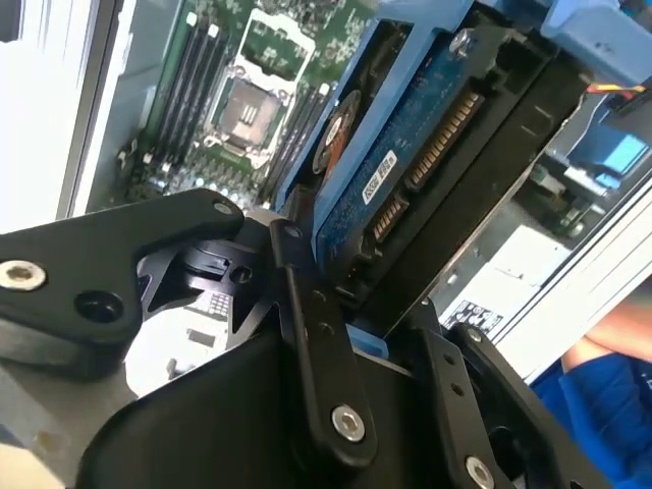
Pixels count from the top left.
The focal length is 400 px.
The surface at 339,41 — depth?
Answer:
0.394 meters.
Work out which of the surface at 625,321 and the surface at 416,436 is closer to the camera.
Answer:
The surface at 416,436.
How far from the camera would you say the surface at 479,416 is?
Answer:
0.082 meters.
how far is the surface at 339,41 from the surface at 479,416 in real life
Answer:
0.393 meters.
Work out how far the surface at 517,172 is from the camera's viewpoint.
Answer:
0.084 meters.
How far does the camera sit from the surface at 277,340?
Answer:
0.083 meters.
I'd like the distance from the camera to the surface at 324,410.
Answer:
0.064 meters.
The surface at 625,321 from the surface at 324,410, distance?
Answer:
0.849 meters.
